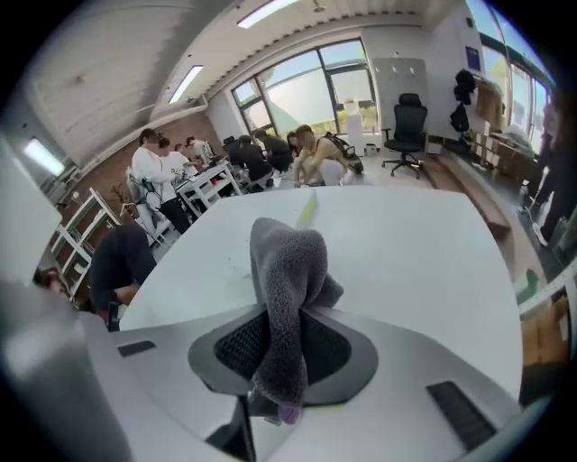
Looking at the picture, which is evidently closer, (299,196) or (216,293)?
(216,293)

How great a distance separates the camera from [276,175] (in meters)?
2.765

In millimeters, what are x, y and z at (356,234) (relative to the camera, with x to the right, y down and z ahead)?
(113, -6, 203)

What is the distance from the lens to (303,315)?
0.278ft

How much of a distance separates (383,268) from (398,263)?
0.023 m

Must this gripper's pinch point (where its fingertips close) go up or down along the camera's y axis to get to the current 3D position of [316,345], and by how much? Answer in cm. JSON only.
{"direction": "down", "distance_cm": 2.1}

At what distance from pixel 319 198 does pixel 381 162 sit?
256.0 centimetres

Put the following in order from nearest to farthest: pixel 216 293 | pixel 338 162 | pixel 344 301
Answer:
pixel 344 301
pixel 216 293
pixel 338 162

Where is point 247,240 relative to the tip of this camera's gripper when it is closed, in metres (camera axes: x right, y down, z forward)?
(-0.072, -0.048, 0.170)

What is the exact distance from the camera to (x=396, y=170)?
1.627 meters

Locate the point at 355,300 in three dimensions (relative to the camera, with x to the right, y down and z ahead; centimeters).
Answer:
(8.3, 7.4, 14.2)

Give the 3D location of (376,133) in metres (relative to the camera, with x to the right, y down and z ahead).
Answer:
(1.801, -2.060, 2.014)

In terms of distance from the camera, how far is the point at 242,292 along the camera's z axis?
193 millimetres

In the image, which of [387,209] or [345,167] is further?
[345,167]

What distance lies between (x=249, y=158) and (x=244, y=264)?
2285mm

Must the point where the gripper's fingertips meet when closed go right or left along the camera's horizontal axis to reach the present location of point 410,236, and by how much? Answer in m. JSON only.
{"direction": "right", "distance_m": 0.198}

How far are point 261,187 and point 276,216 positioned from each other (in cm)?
237.3

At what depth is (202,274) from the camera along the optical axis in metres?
0.249

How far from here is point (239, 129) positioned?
3.245 meters

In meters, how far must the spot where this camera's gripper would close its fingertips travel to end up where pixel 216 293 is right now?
0.152

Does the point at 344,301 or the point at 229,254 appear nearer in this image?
the point at 344,301

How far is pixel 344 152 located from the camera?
1.426m

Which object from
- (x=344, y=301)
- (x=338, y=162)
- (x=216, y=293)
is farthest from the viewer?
(x=338, y=162)

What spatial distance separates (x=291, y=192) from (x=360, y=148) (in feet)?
9.240

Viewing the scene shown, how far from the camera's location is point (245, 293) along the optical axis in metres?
0.191

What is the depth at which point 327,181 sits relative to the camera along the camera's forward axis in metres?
1.554

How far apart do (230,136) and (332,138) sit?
11.114 ft
